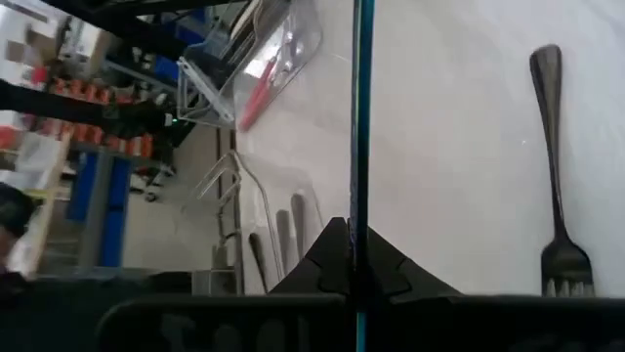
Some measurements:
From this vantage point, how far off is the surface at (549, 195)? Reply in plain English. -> Its depth is about 8.5 inches.
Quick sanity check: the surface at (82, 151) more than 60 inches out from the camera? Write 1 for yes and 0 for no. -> 1
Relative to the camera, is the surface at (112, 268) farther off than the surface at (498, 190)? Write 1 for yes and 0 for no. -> 1
